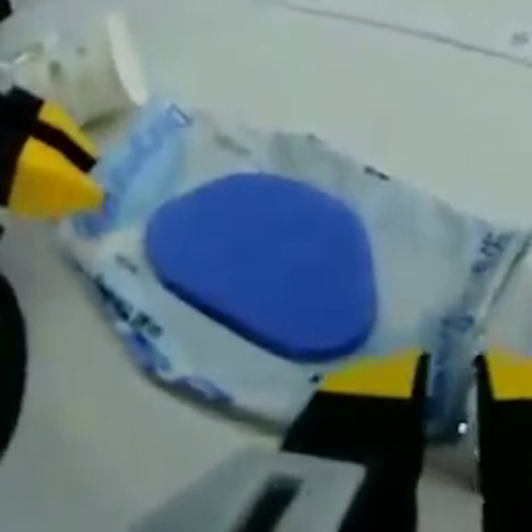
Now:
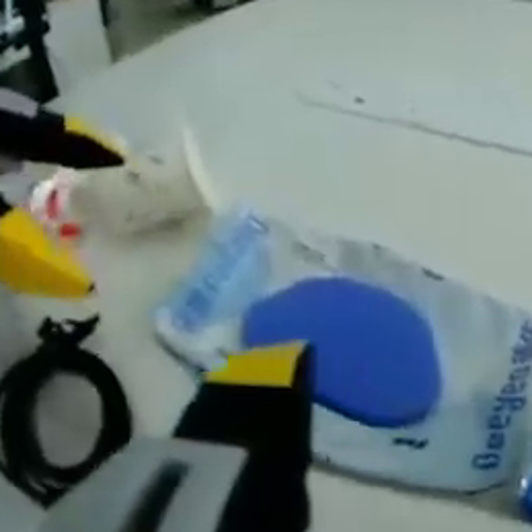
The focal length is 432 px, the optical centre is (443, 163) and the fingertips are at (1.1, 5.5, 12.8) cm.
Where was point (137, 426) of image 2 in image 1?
[32, 351]
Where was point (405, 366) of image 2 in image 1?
[333, 283]
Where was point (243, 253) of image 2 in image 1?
[158, 146]
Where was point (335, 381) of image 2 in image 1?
[245, 299]
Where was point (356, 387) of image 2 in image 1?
[270, 308]
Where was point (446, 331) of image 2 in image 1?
[387, 239]
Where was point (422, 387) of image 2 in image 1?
[352, 310]
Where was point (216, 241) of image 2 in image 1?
[132, 134]
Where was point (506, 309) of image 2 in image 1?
[462, 219]
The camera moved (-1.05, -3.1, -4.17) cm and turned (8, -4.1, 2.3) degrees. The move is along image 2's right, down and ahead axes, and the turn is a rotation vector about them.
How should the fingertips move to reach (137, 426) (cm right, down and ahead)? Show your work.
Same point in image 1: (32, 351)
Lens distortion: too large to triangulate
Depth ≈ 15.2 cm
Right of the camera ≈ -16.2 cm
Down from the camera ≈ 13.9 cm
From the fingertips = (right, down, depth) - fingertips = (-16.2, 13.9, 15.2) - (1.1, 5.5, 12.8) = (-17.3, 8.4, 2.4) cm
If I closed now, would that point be between the fingertips? no
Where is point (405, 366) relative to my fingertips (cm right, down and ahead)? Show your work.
Same point in image 1: (333, 283)
Lens distortion: significant, but it mostly cancels in the depth
Without the rotation = (333, 283) rotated by (-8, 4.1, -2.3) degrees = (367, 353)
Shift in x = 367 - 405 = -38 px
Pixels from centre = 367 - 443 = -76 px
Depth = (focal length × move right - pixels from centre × move ahead) / shift = (432 × (-1.05) - (-76) × (-4.17)) / (-38) = (-453.6 - 316.92) / (-38) = -770.52 / (-38) = 20.3 cm
Right of the camera ≈ -1.9 cm
Down from the camera ≈ 10.4 cm
From the fingertips = (right, down, depth) - fingertips = (-1.9, 10.4, 20.3) - (1.1, 5.5, 12.8) = (-3.0, 4.9, 7.5) cm
If I closed now, would that point be between the fingertips? no
